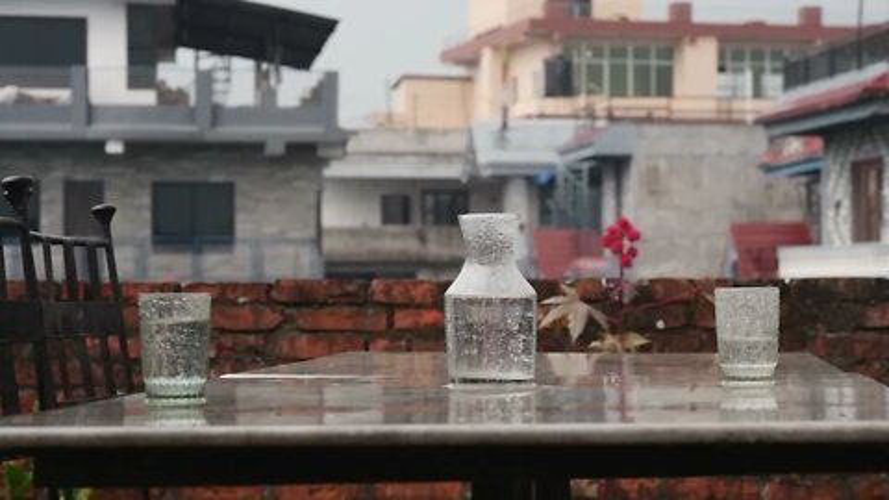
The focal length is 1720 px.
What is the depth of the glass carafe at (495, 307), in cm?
263.9
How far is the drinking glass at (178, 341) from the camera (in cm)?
242.6
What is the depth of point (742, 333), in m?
2.71
